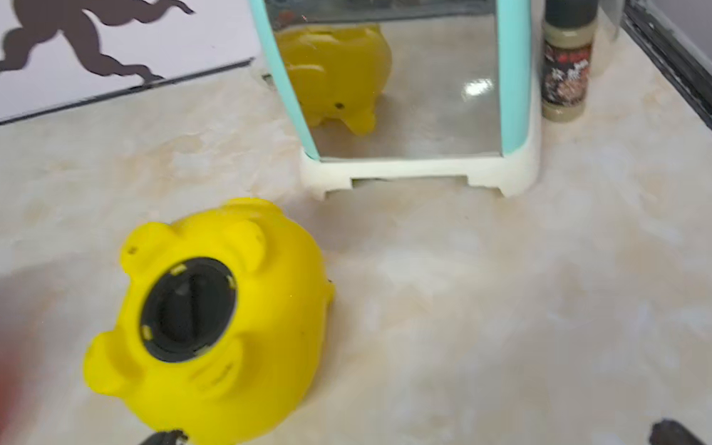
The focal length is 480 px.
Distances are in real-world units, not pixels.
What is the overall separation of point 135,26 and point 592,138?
482 mm

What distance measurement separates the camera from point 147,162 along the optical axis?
1.573 ft

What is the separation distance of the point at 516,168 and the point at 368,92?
0.368ft

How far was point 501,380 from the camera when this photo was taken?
0.919 feet

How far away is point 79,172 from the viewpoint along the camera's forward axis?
1.624 ft

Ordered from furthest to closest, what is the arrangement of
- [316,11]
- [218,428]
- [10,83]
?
[10,83]
[316,11]
[218,428]

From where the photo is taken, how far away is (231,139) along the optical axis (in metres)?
0.471

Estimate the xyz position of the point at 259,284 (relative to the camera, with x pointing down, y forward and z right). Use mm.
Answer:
(27, 243, -45)

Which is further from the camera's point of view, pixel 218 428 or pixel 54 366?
pixel 54 366

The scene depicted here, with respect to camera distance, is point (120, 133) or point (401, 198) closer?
point (401, 198)

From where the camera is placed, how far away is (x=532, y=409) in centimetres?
26.7

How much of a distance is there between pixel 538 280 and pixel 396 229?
0.109m

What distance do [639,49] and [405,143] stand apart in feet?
0.870

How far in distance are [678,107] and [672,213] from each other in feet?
0.353

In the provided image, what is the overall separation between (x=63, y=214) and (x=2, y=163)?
0.129 meters

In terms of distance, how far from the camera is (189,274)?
0.252 meters

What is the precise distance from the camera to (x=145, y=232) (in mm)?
265

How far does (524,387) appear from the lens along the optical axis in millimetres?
274

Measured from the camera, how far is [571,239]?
1.046 ft

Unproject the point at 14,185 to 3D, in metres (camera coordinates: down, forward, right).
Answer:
(-0.036, 0.505, -0.324)

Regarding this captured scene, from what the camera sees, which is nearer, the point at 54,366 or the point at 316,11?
the point at 316,11

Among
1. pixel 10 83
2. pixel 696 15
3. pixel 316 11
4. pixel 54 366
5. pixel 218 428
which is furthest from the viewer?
pixel 10 83

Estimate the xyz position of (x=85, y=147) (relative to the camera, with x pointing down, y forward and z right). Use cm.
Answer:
(-7.2, 51.7, -26.7)
